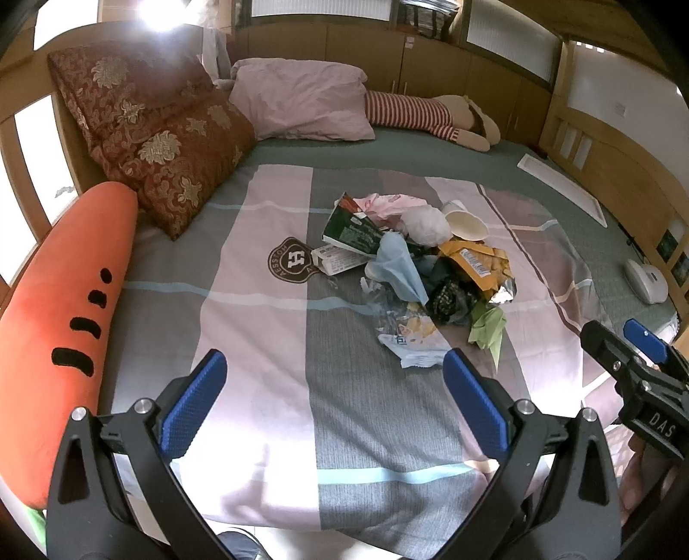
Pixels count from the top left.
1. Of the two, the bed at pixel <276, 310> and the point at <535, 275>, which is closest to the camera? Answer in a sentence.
The bed at pixel <276, 310> is closer to the camera.
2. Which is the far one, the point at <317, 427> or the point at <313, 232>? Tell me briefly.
The point at <313, 232>, I'd say.
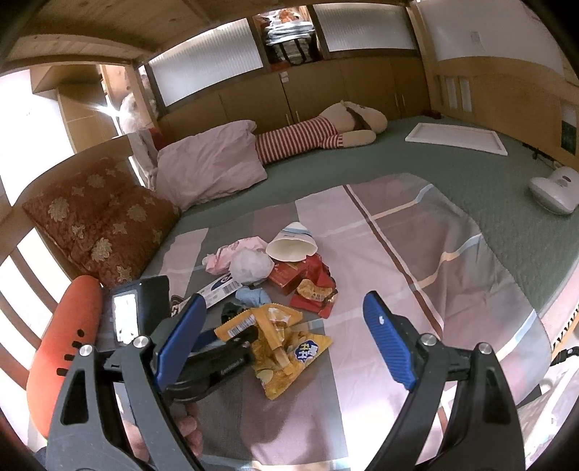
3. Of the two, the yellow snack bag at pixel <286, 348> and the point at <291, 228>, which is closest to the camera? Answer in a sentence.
The yellow snack bag at pixel <286, 348> is closer to the camera.
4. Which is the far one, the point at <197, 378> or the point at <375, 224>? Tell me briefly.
The point at <375, 224>, I'd say.
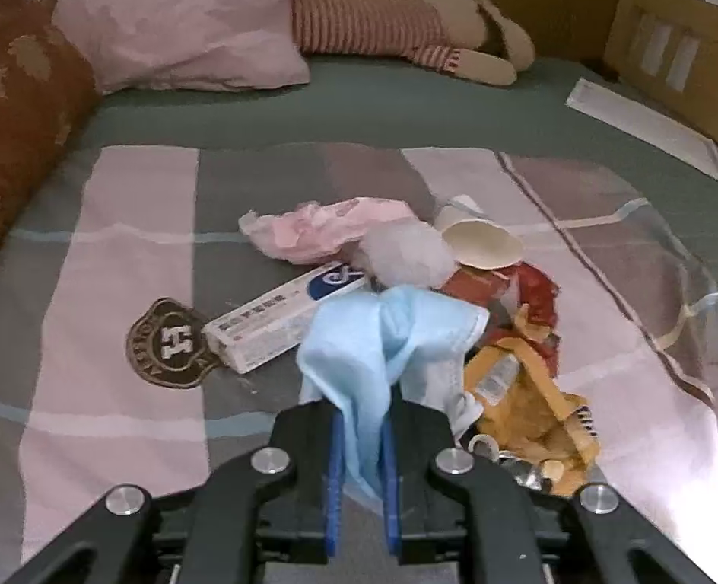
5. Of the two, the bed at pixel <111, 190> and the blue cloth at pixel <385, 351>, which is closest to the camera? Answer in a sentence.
The blue cloth is closer to the camera.
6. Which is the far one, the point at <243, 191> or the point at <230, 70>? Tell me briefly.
The point at <230, 70>, I'd say.
